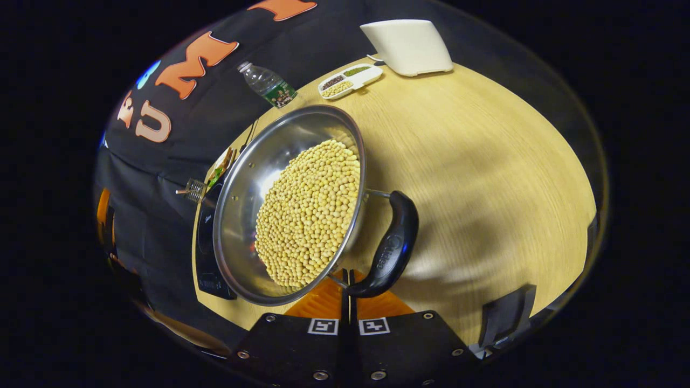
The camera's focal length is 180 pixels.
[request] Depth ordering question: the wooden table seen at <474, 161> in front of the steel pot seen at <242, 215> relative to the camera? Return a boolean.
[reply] true
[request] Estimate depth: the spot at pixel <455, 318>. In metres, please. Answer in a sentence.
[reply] The spot at pixel <455, 318> has a depth from the camera of 0.099 metres.
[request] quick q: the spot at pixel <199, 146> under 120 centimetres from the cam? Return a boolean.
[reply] true
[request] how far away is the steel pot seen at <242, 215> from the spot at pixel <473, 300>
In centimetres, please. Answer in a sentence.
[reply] The actual distance between the spot at pixel <473, 300> and the steel pot seen at <242, 215> is close to 32.3 centimetres.
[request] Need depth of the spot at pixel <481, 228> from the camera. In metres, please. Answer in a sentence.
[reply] The distance between the lens and the spot at pixel <481, 228> is 0.118 metres.
